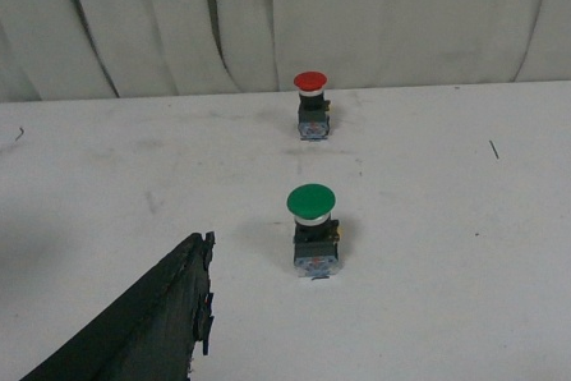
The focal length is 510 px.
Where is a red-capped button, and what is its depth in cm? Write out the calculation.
Location: (308, 82)
Edges: (294, 81), (326, 81)
Apparent size = 326 − 294 = 32 px
Actual size ≈ 3.6 cm
Depth = focal length × actual size / apparent size = 510 × 3.6 / 32 = 57.4 cm
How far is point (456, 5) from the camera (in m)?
0.636
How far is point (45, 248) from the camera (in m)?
0.468
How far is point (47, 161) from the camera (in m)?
0.590
